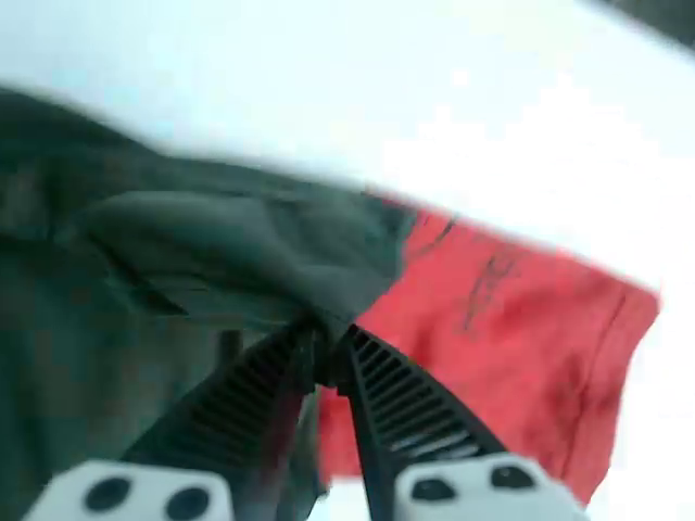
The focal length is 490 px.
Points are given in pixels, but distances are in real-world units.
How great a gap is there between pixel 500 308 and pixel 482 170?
3.00 inches

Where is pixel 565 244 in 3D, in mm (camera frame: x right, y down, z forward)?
(128, -5, 283)

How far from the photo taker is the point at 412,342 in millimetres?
247

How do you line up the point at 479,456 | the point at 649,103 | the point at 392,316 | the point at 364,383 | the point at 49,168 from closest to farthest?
the point at 479,456 → the point at 364,383 → the point at 49,168 → the point at 392,316 → the point at 649,103

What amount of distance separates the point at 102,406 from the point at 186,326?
0.047 m

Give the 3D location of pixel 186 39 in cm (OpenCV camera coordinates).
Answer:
(-7.6, -10.4, 24.1)

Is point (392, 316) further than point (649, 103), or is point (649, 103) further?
point (649, 103)

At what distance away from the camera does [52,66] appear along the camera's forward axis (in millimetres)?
227

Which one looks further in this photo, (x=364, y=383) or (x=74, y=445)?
(x=74, y=445)

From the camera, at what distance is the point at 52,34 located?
0.228 m

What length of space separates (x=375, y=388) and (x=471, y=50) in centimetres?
23.0

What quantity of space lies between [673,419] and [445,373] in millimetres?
159

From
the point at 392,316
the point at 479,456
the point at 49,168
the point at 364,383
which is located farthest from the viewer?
the point at 392,316

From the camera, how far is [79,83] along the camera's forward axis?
23.0 cm

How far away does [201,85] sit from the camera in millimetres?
242

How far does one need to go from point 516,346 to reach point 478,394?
0.107ft

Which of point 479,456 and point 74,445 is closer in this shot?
point 479,456

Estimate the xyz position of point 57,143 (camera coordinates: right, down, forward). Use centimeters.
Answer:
(-11.8, -4.6, 20.5)

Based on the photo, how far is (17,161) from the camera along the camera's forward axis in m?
0.202

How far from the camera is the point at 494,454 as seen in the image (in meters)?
0.083

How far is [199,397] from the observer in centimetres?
10.0

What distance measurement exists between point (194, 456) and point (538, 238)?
24.2 cm

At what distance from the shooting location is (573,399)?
0.255 m
